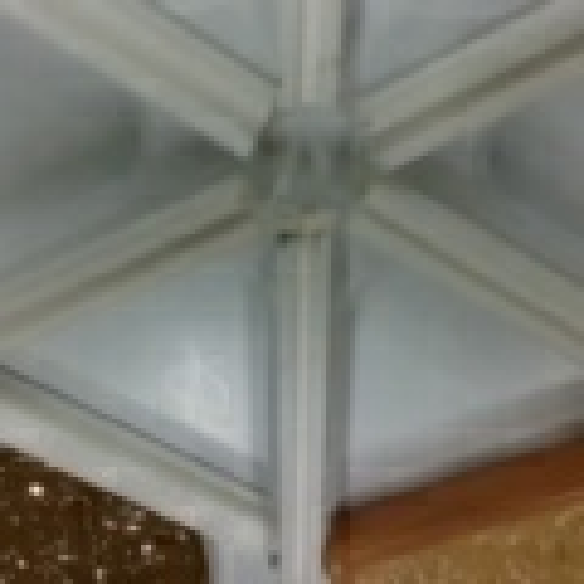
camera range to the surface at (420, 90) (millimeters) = 100
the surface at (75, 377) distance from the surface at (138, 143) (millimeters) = 54
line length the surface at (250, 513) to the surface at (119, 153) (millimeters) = 79
